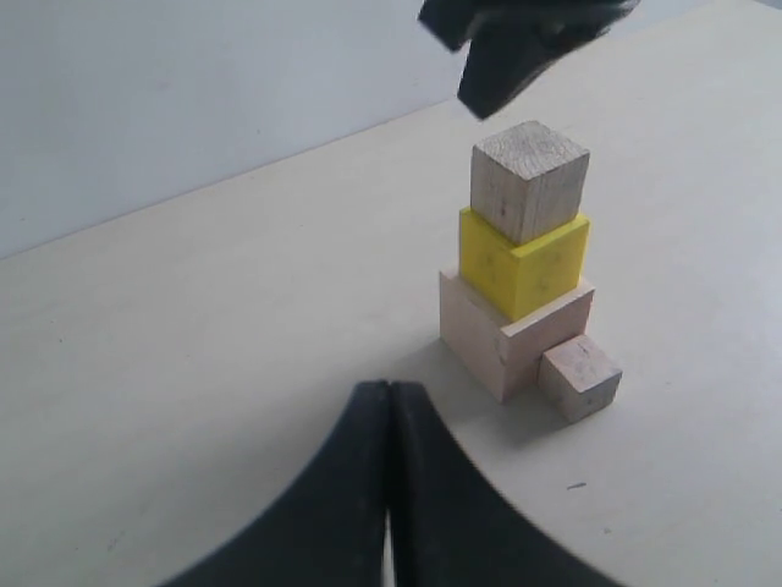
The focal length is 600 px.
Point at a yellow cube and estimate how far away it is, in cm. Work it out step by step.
Location: (519, 278)
Edges: (459, 262), (581, 269)
Apparent span = √((581 - 459)² + (269 - 262)²) = 122 px
Actual span ≈ 8.1 cm
Depth = focal length · actual span / apparent span = 600 · 8.1 / 122 = 39.8 cm
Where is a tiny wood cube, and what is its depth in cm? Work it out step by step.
Location: (579, 378)
Edges: (554, 348), (604, 407)
Apparent span = √((604 - 554)² + (407 - 348)²) = 77 px
Actual span ≈ 5.6 cm
Depth = focal length · actual span / apparent span = 600 · 5.6 / 77 = 43.6 cm
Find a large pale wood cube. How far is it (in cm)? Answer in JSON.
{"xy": [497, 349], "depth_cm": 41.7}
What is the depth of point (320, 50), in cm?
64.9
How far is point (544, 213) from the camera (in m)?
0.355
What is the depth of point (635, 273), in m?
0.541
